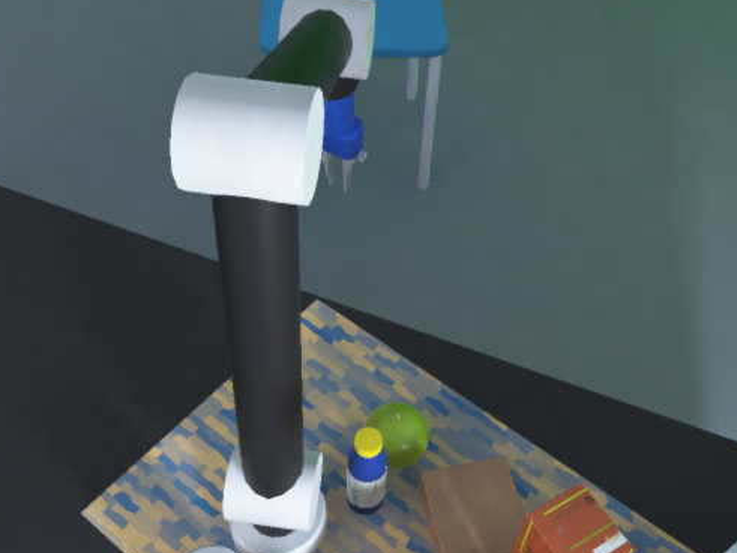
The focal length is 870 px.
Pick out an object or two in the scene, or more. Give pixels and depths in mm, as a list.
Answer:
- bottle (366,472): 959 mm

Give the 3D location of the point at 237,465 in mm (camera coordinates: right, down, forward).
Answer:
(-137, 199, 923)

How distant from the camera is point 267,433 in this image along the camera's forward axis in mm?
831

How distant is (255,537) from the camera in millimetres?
980

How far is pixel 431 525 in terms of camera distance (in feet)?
3.307

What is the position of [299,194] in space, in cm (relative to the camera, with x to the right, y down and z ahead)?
(-4.8, -5.7, 60.8)

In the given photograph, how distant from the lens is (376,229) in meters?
2.268

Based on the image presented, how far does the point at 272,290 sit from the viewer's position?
27.48 inches

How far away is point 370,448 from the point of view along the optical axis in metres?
0.937

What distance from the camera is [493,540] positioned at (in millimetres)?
976

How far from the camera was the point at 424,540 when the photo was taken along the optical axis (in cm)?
101.9
